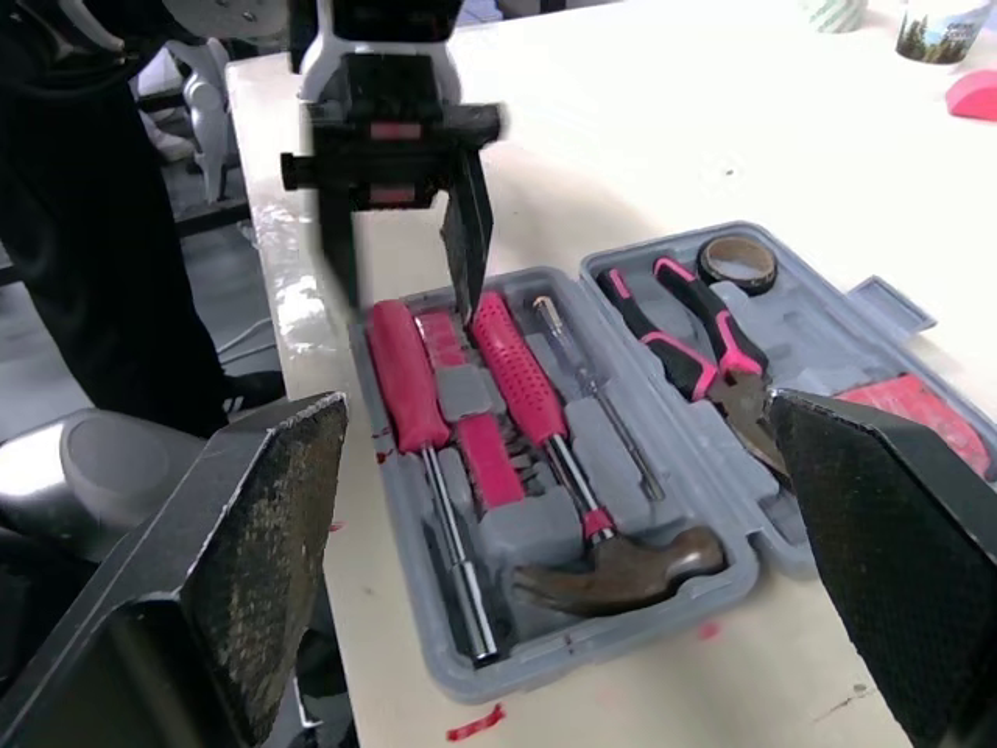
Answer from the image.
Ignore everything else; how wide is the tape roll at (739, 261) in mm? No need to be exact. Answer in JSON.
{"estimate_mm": 42}
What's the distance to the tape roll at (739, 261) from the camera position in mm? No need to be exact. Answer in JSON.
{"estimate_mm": 341}
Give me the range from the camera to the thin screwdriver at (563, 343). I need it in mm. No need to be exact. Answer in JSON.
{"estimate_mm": 302}
